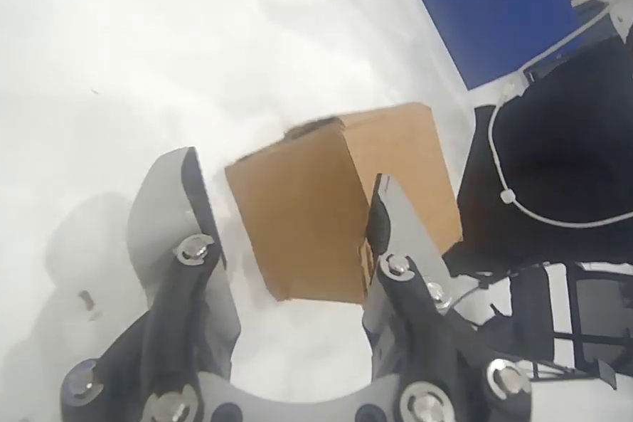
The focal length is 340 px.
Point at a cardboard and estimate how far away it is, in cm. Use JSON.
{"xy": [303, 191], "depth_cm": 15.5}
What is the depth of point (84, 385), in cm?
6.9
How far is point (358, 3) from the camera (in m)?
0.340
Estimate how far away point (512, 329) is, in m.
1.298
